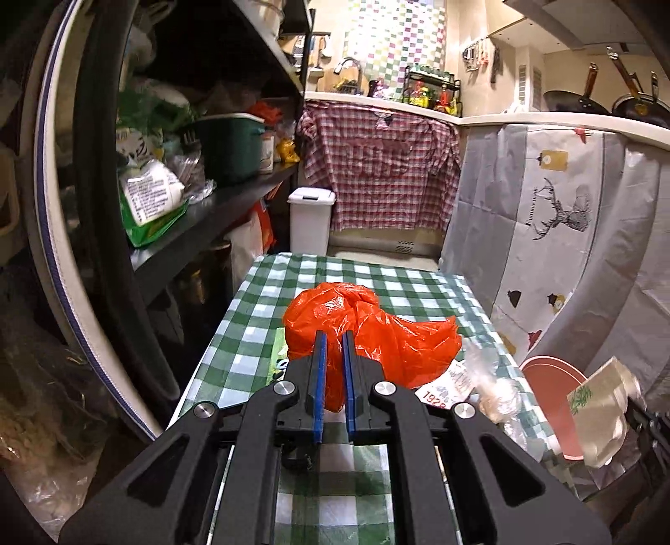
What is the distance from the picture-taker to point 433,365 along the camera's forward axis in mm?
129

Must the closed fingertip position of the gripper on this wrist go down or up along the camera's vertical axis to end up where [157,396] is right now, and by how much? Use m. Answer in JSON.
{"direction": "down", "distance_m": 0.101}

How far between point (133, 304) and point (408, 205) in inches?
50.06

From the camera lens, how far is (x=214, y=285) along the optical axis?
63.4cm

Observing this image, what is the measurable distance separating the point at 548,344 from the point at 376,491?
1.854ft

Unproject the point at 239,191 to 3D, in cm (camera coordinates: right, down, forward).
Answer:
(-18.9, -15.9, 46.3)

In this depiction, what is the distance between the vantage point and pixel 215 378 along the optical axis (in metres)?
0.269

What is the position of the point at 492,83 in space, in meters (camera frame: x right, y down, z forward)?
(0.934, -1.125, 1.002)

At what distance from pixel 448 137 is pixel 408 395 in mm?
1346

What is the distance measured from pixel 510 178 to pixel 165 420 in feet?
3.504

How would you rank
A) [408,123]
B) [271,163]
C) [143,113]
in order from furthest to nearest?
[408,123]
[271,163]
[143,113]

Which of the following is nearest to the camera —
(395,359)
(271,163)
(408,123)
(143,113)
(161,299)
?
(395,359)

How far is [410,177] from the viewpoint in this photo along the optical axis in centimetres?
120.1

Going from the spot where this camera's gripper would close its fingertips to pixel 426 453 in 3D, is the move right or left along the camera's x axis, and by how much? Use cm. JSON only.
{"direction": "right", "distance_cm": 2.2}

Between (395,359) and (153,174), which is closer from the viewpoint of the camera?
(395,359)

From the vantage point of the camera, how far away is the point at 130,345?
0.172 meters

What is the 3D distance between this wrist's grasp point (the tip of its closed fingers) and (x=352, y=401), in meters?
0.057

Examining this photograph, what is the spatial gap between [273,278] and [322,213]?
64.0 cm

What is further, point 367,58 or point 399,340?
point 367,58

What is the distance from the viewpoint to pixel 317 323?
0.425ft

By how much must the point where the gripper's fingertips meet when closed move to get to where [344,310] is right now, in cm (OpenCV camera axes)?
(0.5, -1.5, 0.6)

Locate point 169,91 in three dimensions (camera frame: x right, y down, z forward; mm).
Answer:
(-247, -270, 250)

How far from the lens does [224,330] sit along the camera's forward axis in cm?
34.3

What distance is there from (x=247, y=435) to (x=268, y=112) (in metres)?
0.898

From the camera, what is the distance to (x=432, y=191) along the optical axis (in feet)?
4.047

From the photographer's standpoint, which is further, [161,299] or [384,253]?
[384,253]

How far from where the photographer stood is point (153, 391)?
0.205 m
